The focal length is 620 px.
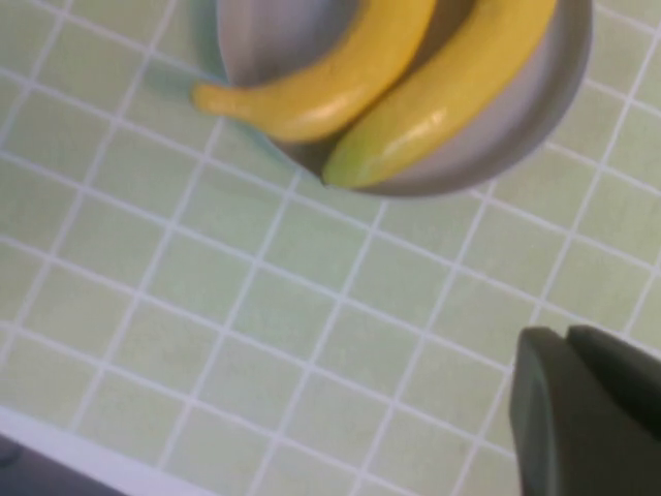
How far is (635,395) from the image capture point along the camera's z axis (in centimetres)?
9.2

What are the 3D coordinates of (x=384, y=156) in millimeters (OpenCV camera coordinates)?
(27, -51, 306)

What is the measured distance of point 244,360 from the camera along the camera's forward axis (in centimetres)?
33.7

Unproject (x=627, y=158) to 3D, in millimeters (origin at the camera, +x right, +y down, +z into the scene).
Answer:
(167, -57, 353)

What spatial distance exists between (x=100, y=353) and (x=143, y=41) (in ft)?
0.548

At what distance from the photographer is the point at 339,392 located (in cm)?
33.9

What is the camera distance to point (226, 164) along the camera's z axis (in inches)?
13.27

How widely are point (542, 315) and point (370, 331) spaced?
0.095 metres

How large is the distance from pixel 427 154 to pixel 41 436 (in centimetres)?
24.8

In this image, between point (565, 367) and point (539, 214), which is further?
point (539, 214)

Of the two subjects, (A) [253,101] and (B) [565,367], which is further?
(A) [253,101]

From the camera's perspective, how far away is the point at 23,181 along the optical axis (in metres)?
0.333

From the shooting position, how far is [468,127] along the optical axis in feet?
1.124

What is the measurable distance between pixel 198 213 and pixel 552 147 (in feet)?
0.649

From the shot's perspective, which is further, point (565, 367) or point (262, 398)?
point (262, 398)

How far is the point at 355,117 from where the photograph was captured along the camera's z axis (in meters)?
0.315

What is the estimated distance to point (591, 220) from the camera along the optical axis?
34.9 centimetres

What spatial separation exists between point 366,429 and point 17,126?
0.805 feet

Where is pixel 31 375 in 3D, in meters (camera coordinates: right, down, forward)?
(-0.156, 0.060, 0.332)

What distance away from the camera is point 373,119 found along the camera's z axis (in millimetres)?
308

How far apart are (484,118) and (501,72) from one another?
0.119 feet
